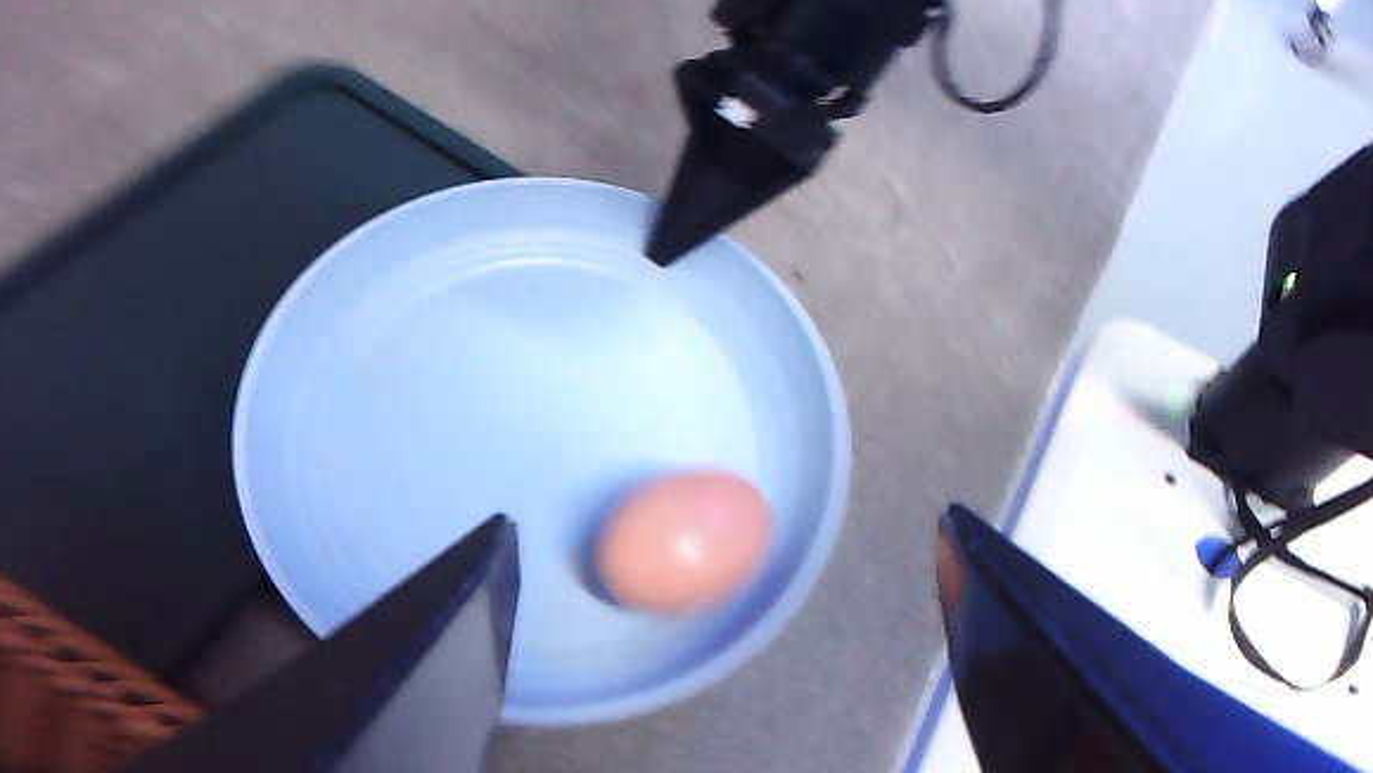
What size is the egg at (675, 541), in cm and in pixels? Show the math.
Real size ~ 5.7 cm
Edges: (596, 541), (769, 541)
Size in pixels = 769 - 596 = 173 px
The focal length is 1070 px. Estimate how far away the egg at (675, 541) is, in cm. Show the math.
Distance from the camera = focal length * real size / size in pixels = 1070 * 5.7 / 173 = 35.3 cm
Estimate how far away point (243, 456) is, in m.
0.318
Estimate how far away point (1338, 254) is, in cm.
39.2
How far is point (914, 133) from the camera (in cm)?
60.6
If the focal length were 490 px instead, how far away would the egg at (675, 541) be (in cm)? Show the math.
Distance from the camera = focal length * real size / size in pixels = 490 * 5.7 / 173 = 16.1 cm
